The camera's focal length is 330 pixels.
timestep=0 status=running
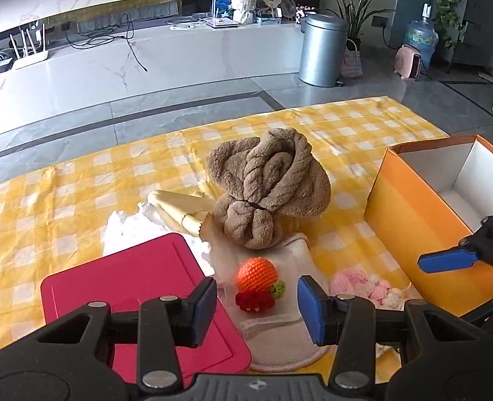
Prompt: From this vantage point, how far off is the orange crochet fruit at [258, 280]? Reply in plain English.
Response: It's about 0.293 metres away.

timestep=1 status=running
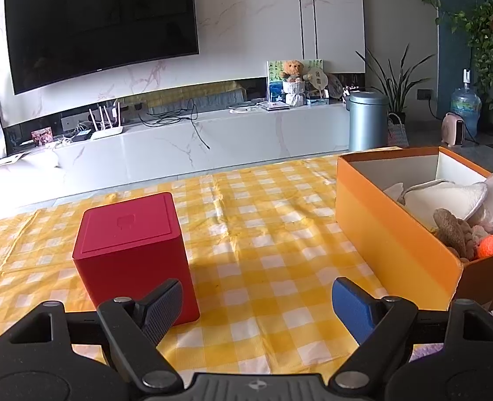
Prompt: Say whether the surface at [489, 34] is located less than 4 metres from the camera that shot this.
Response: Yes.

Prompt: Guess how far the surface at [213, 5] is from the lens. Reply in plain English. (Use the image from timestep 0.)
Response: Estimated at 1.610 metres.

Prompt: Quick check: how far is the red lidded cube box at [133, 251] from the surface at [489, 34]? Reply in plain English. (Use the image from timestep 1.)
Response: Looks like 2.987 metres.

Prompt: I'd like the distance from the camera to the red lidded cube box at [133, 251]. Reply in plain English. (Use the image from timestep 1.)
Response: Somewhere near 0.295 metres.

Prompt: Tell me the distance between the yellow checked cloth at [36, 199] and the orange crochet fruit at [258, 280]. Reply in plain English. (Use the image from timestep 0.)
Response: They're about 0.352 metres apart.

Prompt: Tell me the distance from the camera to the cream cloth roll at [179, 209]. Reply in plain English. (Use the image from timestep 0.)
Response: Depth: 0.337 metres.

